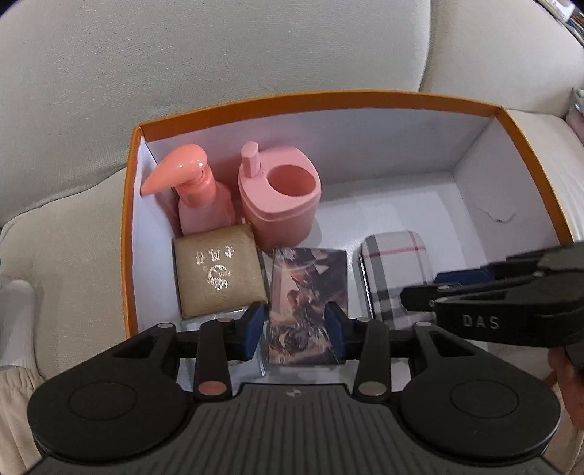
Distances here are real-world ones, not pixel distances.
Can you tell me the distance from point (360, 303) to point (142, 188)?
0.175m

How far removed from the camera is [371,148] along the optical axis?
0.198 m

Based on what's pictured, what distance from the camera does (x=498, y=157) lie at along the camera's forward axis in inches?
7.05

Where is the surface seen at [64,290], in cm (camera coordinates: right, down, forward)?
(-22.5, 4.3, 20.4)

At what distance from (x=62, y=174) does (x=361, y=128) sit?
33.4cm

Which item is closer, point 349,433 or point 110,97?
point 349,433

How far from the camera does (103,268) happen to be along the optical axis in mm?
215

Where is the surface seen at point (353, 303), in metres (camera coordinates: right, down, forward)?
(0.051, 0.044, 0.211)

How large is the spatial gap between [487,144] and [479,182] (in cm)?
4.0

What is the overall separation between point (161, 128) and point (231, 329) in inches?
4.67

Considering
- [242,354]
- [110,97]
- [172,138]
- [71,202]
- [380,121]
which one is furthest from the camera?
[71,202]

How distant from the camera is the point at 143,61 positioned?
195 mm

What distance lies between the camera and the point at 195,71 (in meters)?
0.223

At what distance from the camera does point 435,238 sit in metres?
0.234

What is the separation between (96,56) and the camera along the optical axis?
16.8cm

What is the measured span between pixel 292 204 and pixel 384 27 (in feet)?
0.869

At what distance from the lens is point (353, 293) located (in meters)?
0.213

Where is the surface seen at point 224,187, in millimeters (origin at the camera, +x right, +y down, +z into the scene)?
(-44, -41, 182)

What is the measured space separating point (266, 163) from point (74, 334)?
233 mm

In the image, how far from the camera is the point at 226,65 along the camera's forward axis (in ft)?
0.752

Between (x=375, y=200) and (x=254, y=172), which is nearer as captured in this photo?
(x=254, y=172)

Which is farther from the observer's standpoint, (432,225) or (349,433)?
(432,225)

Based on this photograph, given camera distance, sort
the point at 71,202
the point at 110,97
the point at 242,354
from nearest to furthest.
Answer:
the point at 242,354
the point at 110,97
the point at 71,202
